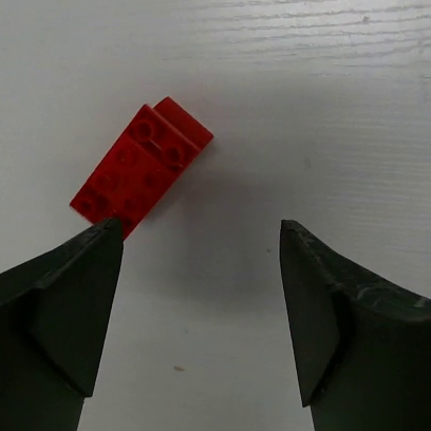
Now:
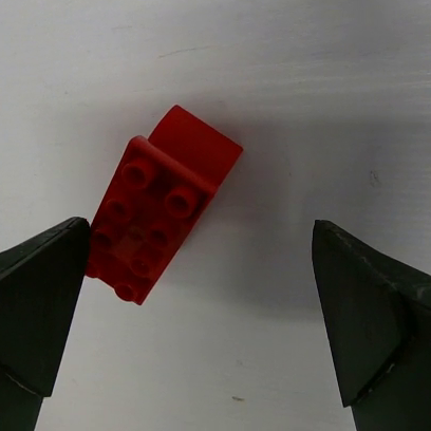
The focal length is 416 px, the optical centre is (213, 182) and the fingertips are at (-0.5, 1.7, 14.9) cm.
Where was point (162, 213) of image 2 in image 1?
[156, 165]
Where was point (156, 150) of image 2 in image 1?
[159, 115]
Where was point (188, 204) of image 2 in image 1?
[180, 155]
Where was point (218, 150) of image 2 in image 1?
[197, 131]
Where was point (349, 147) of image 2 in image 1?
[291, 140]
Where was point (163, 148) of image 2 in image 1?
[162, 118]
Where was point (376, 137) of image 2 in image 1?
[310, 134]
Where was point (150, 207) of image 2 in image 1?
[148, 159]
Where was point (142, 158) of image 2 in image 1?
[149, 119]
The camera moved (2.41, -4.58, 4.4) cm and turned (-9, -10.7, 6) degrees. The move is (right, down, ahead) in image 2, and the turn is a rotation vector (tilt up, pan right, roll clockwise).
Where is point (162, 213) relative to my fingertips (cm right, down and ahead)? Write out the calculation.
Match in image 1: (156, 165)
Lens distortion: small
With the camera's turn undone = (156, 165) rotated by (9, 10.7, -6) degrees = (229, 101)
Parallax in y = 101 - 213 = -112 px
Pixels from centre = 101 - 182 = -81 px
Depth = (focal length · move down - pixels from centre · move ahead) / parallax = (416 · (-4.58) - (-81) · 4.4) / (-112) = (-1905.28 - (-356.4)) / (-112) = -1548.88 / (-112) = 13.8 cm
Right of the camera = (x - centre x) · depth / focal length = (162 - 213) · 13.8 / 416 = -1.7 cm
Down from the camera = (y - centre y) · depth / focal length = (213 - 182) · 13.8 / 416 = 1.0 cm
Offset = (right, down, depth) - fingertips = (-1.7, 1.0, 13.8) - (-0.5, 1.7, 14.9) = (-1.2, -0.7, -1.1) cm
Between the fingers? maybe
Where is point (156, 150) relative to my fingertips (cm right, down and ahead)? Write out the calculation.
Match in image 1: (159, 115)
Lens distortion: small
With the camera's turn undone = (159, 115) rotated by (9, 10.7, -6) degrees = (226, 49)
Parallax in y = 49 - 150 = -101 px
Pixels from centre = 49 - 182 = -133 px
Depth = (focal length · move down - pixels from centre · move ahead) / parallax = (416 · (-4.58) - (-133) · 4.4) / (-101) = (-1905.28 - (-585.2)) / (-101) = -1320.08 / (-101) = 13.1 cm
Right of the camera = (x - centre x) · depth / focal length = (156 - 213) · 13.1 / 416 = -1.8 cm
Down from the camera = (y - centre y) · depth / focal length = (150 - 182) · 13.1 / 416 = -1.0 cm
Offset = (right, down, depth) - fingertips = (-1.8, -1.0, 13.1) - (-0.5, 1.7, 14.9) = (-1.3, -2.7, -1.8) cm
Between the fingers? no
